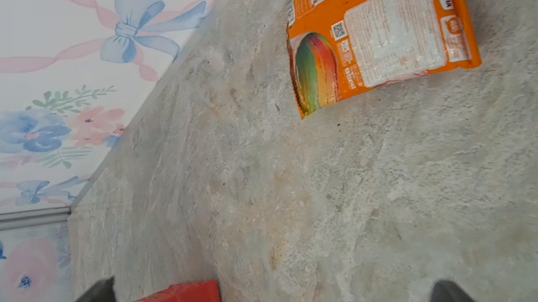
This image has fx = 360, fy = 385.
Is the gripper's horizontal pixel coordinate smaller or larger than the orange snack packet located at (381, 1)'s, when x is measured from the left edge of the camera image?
smaller
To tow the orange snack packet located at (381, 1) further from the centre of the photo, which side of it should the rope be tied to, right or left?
right
